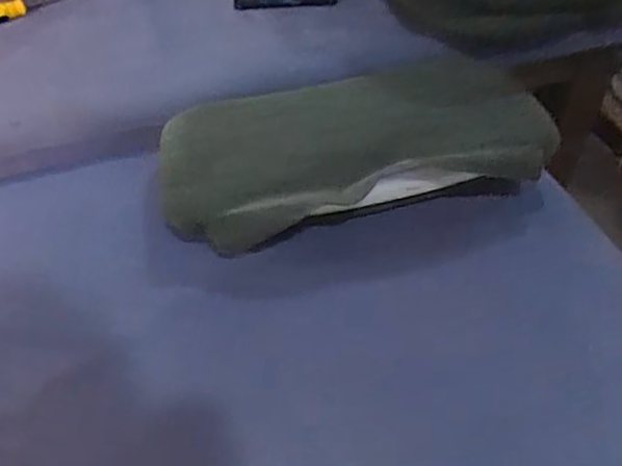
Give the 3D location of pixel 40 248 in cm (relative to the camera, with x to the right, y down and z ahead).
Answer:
(-32.3, 1.8, 72.8)

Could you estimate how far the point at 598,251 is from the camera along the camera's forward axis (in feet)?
1.95

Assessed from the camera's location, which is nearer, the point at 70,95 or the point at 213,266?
the point at 213,266

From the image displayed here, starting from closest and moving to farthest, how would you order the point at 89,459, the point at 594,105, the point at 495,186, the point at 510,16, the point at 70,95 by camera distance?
the point at 89,459, the point at 495,186, the point at 510,16, the point at 70,95, the point at 594,105

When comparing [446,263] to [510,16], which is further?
[510,16]

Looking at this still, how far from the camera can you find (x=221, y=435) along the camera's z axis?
0.53 m

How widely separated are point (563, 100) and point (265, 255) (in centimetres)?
57.4

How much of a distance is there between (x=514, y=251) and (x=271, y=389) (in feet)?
0.90

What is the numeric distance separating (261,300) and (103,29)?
1.701 ft

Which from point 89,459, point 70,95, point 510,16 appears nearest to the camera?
point 89,459

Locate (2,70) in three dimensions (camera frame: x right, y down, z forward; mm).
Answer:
(-454, -240, 901)

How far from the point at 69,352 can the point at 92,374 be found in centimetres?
4.5

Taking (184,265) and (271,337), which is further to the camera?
(184,265)

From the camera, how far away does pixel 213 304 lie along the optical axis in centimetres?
63.2

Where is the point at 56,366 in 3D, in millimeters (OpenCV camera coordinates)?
(-257, 135, 617)

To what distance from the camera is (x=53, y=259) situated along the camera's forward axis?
0.72 metres

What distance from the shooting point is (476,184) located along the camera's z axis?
671 millimetres

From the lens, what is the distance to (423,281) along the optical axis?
596 millimetres

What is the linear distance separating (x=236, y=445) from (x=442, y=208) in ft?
1.05

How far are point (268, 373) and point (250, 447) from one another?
6.9cm

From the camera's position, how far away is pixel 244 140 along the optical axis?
0.71m

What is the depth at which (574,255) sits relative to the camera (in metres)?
0.59

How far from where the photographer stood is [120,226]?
0.72 metres
